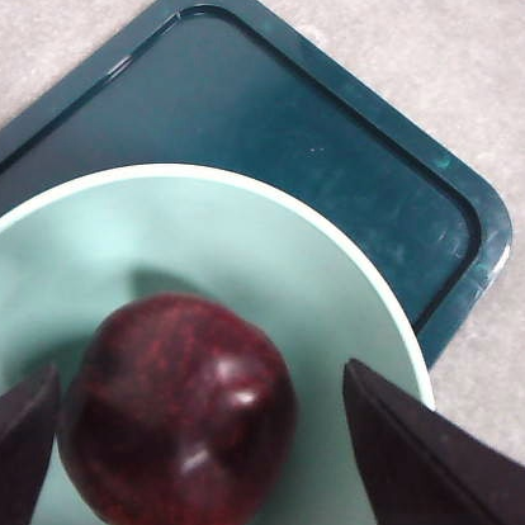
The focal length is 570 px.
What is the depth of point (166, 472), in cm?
12.2
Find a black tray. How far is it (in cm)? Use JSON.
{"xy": [209, 81], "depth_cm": 22.3}
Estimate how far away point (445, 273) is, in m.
0.206
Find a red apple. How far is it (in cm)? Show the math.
Position in the image: (178, 417)
Edges: (78, 372), (278, 471)
Apparent size = √((278 − 78)² + (471 − 372)²) = 223 px
Real size ≈ 5.3 cm
Depth = focal length × real size ÷ apparent size = 570 × 5.3 ÷ 223 = 13.5 cm
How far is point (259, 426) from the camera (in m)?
0.129
